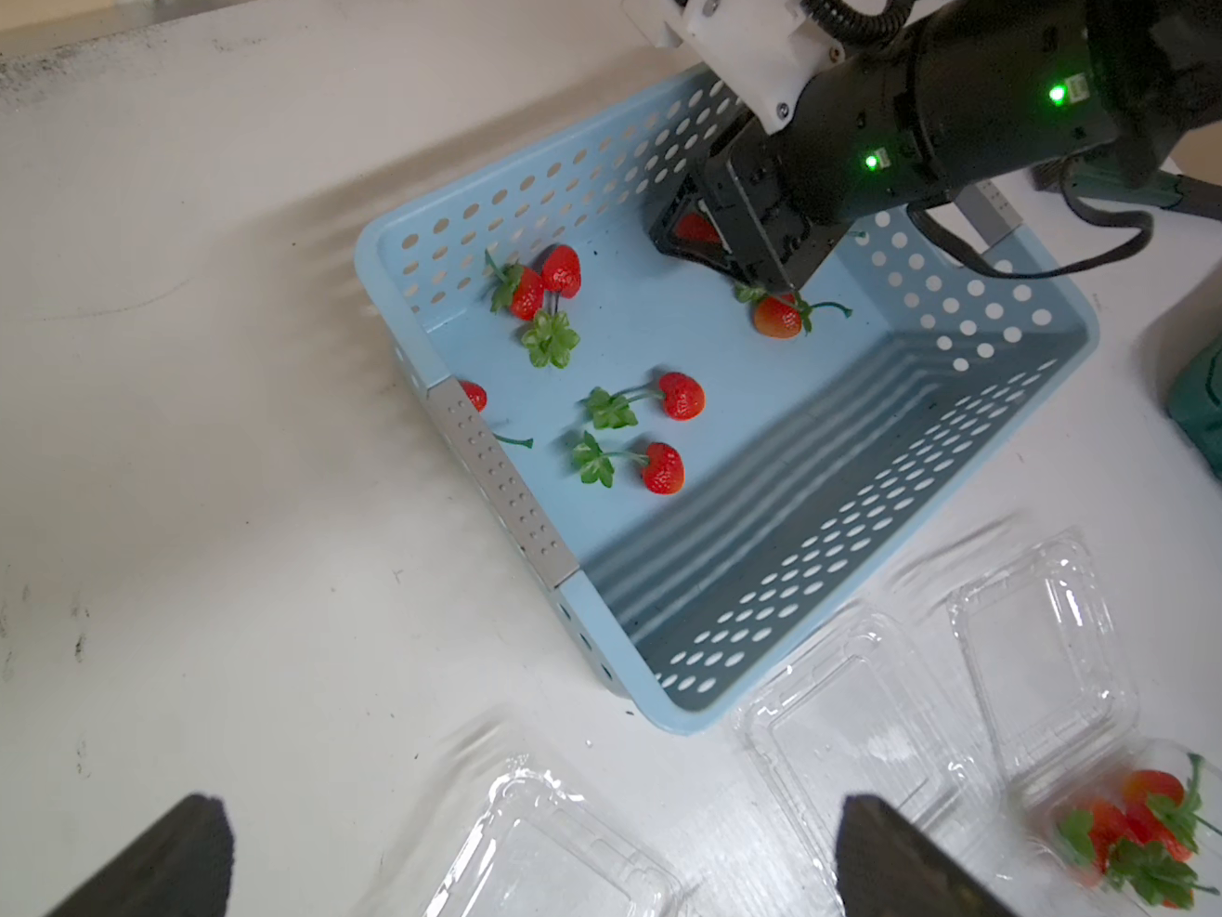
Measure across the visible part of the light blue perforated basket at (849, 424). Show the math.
Actual span ≈ 21.5 cm
Opposite edges: (532, 147), (897, 546)
Span in pixels = √((897 − 532)² + (546 − 147)²) = 541 px
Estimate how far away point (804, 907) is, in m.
0.279
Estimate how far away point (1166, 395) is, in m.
0.411
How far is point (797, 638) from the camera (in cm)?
22.3
